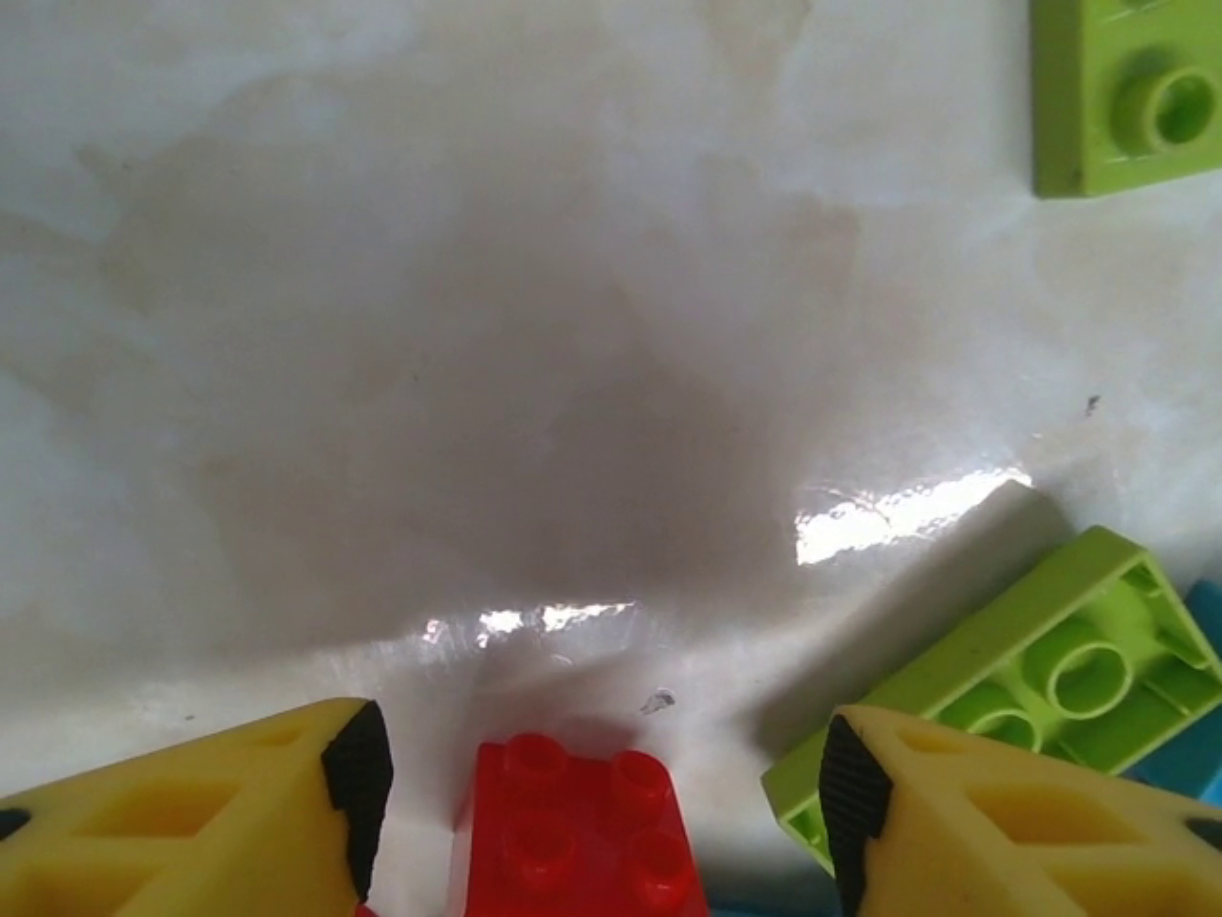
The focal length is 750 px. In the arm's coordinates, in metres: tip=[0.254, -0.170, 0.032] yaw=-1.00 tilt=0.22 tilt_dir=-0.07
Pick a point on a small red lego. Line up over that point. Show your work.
Small red lego: at (583, 833)
Spot straight below the gripper: (586, 654)
Error right in the picture ≈ -0.003 m
Error up in the picture ≈ -0.012 m
Picture right, in the arm's axes = (cos(yaw), sin(yaw)) = (cos(-1.00), sin(-1.00)) = (0.540, -0.841)
Picture up, in the arm's axes = (-sin(yaw), cos(yaw)) = (0.841, 0.540)
Move = error right * picture right + error up * picture up = -0.003 * (0.540, -0.841) + (-0.012) * (0.841, 0.540) = (-0.012, -0.004) m
Target = tip + move = (0.254, -0.170) + (-0.012, -0.004) = (0.242, -0.174) m
Length of the move = sqrt((-0.012)^2 + (-0.004)^2) = 0.013 m
Already lined up (within 0.02 m)? 0.013 < 0.02, so yes
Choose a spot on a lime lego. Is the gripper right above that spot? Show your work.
Lime lego: at (1041, 669)
Spot straight below the gripper: (586, 654)
Error right in the picture ≈ 0.064 m
Error up in the picture ≈ 0.002 m
Picture right, in the arm's axes = (cos(yaw), sin(yaw)) = (cos(-1.00), sin(-1.00)) = (0.540, -0.841)
Picture up, in the arm's axes = (-sin(yaw), cos(yaw)) = (0.841, 0.540)
Move = error right * picture right + error up * picture up = 0.064 * (0.540, -0.841) + 0.002 * (0.841, 0.540) = (0.036, -0.053) m
Target = tip + move = (0.254, -0.170) + (0.036, -0.053) = (0.290, -0.223) m
Length of the move = sqrt(0.036^2 + (-0.053)^2) = 0.064 m
Lined up (within 0.02 m)? 0.064 >= 0.02, so no
